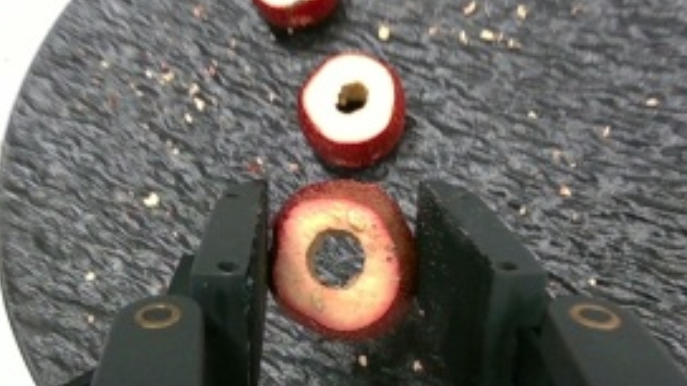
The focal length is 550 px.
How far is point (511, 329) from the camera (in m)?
0.07
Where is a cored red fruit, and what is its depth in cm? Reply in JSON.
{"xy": [352, 311], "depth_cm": 9.7}
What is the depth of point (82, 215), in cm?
17.4
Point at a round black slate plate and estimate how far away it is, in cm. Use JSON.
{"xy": [574, 114], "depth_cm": 15.0}
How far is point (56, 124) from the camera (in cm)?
18.2
